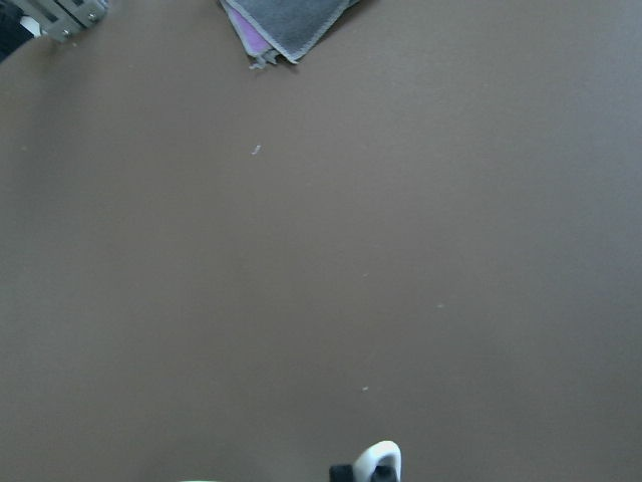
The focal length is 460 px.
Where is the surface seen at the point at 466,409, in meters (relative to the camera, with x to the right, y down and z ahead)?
(0.091, 0.107, 0.292)

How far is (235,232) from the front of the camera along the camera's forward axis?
37.7 centimetres

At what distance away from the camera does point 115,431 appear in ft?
1.179

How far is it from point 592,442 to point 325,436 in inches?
6.37

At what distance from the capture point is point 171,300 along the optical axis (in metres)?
0.377

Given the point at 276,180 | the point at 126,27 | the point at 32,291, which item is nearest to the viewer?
the point at 276,180

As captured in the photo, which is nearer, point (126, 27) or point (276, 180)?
point (276, 180)

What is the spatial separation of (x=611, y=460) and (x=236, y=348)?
249 mm

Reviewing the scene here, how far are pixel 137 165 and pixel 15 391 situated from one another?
0.222 metres

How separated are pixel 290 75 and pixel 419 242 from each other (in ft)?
0.620

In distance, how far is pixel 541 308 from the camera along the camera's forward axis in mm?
296

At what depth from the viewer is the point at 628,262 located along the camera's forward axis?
0.289 metres

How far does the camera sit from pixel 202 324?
1.191 feet

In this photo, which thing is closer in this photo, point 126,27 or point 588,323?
point 588,323

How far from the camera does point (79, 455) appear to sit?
363 millimetres

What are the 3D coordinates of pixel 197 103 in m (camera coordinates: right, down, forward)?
(-0.115, -0.124, 0.426)

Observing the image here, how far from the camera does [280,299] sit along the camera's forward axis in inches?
13.75

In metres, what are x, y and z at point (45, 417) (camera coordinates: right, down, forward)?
(-0.228, 0.147, 0.381)

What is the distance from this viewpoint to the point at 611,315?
284 mm

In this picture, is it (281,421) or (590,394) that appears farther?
(281,421)

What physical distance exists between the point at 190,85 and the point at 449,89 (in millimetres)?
237

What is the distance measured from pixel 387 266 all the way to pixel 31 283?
0.328 meters

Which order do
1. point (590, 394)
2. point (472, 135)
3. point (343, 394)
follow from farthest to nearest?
point (472, 135)
point (343, 394)
point (590, 394)
